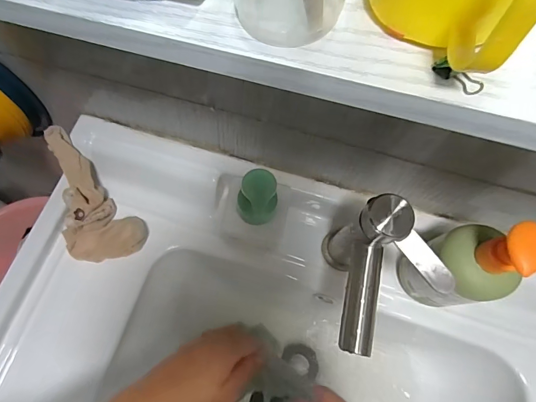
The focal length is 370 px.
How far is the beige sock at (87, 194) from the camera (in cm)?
49.9
